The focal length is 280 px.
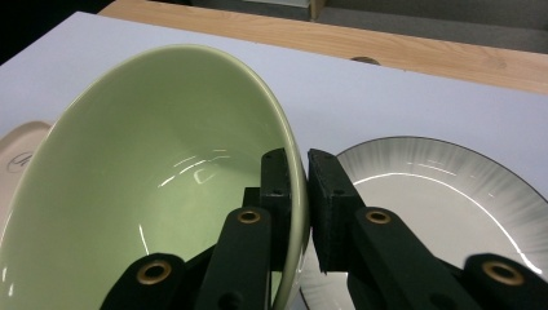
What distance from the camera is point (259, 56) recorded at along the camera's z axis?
37.0cm

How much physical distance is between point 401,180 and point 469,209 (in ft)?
0.170

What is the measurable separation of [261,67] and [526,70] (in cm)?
29.9

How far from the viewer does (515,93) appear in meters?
0.275

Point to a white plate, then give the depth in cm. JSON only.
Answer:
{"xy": [427, 200], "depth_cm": 22.2}

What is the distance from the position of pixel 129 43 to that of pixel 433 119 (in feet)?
1.448

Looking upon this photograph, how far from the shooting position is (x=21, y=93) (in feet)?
1.325

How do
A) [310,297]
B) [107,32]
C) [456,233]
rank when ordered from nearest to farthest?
[310,297], [456,233], [107,32]

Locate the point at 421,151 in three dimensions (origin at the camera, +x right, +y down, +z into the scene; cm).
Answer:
(12.1, -0.3, 22.6)

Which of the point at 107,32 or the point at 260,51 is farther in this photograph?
the point at 107,32

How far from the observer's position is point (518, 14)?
3.800ft

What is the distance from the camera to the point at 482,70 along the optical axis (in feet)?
1.041

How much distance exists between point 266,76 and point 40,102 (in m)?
0.317

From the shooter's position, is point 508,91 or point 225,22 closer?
point 508,91

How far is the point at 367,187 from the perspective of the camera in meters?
0.228

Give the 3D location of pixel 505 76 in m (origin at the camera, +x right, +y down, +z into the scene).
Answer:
(0.257, -0.087, 0.307)

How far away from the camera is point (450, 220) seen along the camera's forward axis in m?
0.212

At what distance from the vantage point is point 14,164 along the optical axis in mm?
321
